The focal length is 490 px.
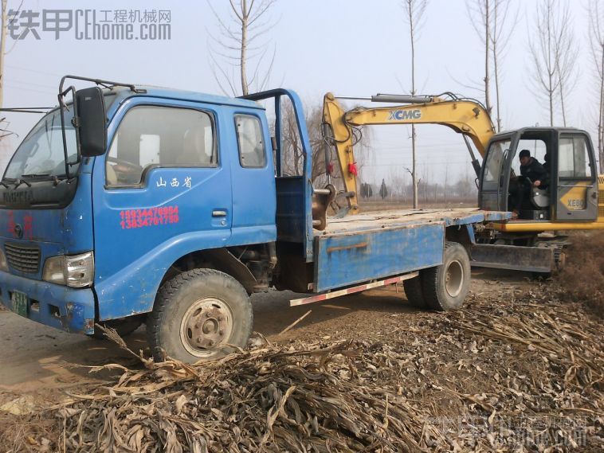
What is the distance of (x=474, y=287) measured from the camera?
327 inches

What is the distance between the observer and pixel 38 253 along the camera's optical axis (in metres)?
3.78

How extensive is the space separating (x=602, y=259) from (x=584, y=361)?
3.81 metres

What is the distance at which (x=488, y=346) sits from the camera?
4637 millimetres

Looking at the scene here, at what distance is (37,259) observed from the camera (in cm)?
379

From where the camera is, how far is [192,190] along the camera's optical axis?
4016mm

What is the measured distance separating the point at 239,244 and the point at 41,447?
210 cm

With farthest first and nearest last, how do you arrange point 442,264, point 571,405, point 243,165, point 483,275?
point 483,275, point 442,264, point 243,165, point 571,405

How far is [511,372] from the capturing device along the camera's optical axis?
4051mm

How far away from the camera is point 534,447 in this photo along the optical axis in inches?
124

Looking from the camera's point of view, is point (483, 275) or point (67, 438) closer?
point (67, 438)

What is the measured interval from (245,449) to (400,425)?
962 mm

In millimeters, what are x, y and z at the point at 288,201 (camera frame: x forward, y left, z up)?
(4875, 140, 248)

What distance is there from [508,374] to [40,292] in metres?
3.78

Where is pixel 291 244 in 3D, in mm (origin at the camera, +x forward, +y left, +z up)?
(4977, 110, -179)

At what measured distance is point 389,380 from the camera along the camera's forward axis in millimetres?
3801

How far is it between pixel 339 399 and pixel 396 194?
158ft

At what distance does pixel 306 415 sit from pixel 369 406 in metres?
0.45

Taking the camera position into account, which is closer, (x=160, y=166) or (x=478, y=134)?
(x=160, y=166)

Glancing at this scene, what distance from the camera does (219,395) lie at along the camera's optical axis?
3354 millimetres

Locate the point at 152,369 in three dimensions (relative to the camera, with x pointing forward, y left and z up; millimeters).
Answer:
(3613, 1111, -1060)

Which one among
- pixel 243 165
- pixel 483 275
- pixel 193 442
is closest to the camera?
pixel 193 442

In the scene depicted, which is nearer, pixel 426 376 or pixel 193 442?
pixel 193 442
